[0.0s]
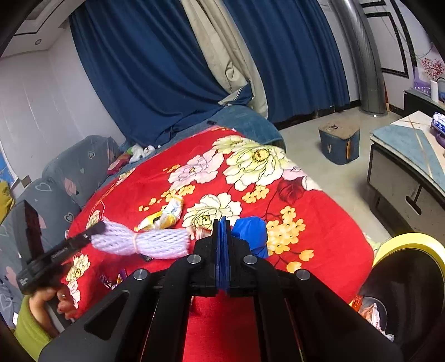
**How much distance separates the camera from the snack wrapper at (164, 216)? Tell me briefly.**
The snack wrapper at (164, 216) sits about 289mm away.

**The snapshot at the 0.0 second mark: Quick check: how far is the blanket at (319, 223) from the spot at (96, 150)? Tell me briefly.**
I'd say 1902mm.

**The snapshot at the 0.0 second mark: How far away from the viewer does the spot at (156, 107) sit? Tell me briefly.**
Approximately 1435mm.

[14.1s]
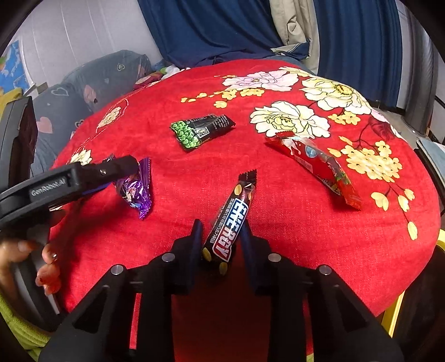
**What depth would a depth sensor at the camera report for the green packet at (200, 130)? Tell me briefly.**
Around 185mm.

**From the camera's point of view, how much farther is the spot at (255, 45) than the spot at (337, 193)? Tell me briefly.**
Depth difference is 1052mm.

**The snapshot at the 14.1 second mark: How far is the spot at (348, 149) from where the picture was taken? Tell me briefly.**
I'd say 148mm.

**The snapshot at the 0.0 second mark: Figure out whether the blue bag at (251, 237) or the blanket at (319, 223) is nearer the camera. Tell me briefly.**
The blue bag is nearer.

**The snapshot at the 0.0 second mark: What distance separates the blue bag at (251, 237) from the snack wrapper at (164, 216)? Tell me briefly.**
That's roughly 204mm.

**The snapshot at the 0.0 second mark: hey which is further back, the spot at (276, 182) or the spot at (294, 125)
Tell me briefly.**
The farther one is the spot at (294, 125).

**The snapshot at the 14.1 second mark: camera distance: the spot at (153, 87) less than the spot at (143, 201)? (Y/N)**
N

